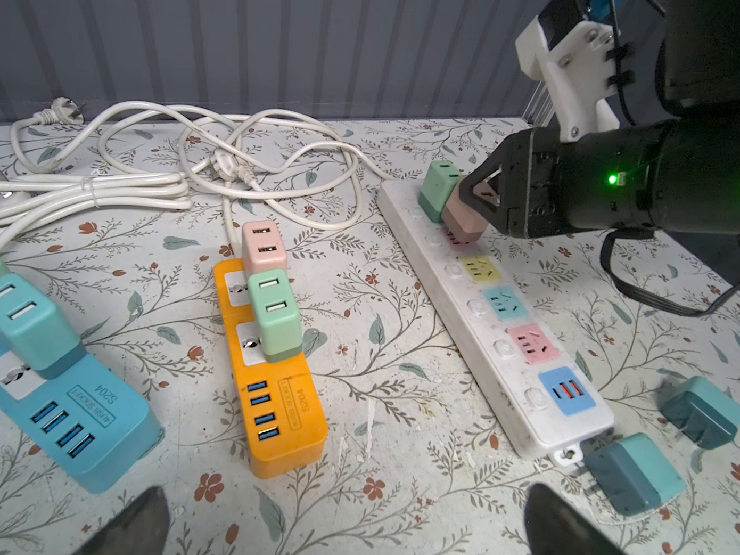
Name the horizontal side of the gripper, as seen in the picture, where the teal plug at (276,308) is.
Left.
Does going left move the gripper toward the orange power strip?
Yes.
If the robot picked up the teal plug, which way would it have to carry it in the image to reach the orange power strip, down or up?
Down.
